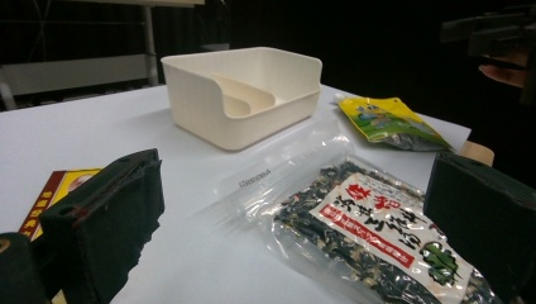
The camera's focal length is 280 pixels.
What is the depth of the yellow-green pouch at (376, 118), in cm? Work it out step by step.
Real size ≈ 15.3 cm
Endpoints: (340, 110), (436, 132)
Size in the image = √((436 - 340)² + (132 - 110)²) = 98 px
Distance from the camera = focal length × real size / size in the image = 280 × 15.3 / 98 = 43.7 cm
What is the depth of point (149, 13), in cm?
164.4
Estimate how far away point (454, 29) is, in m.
0.352
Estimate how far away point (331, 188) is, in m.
0.267
